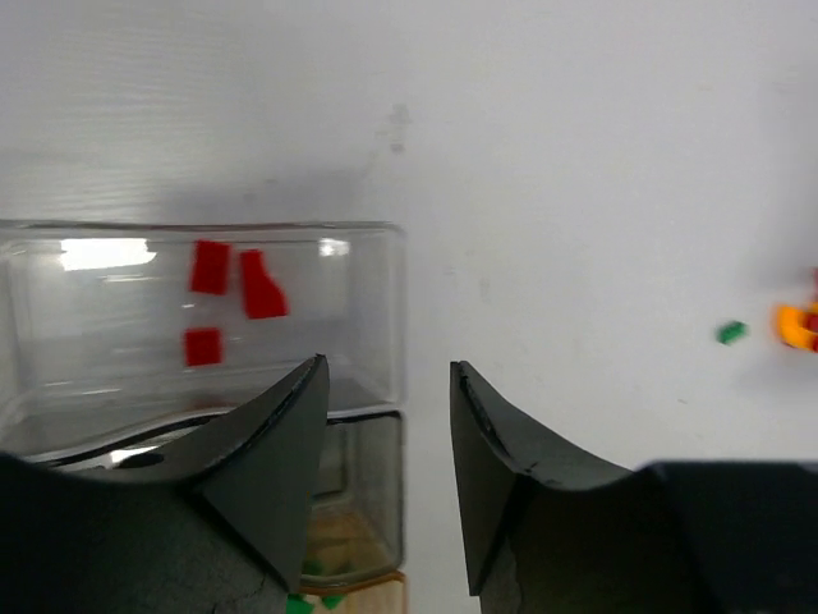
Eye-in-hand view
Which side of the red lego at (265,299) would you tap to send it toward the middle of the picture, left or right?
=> Left
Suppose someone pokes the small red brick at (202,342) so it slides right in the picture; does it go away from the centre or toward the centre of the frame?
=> Toward the centre
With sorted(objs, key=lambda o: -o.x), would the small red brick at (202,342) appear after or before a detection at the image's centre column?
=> After
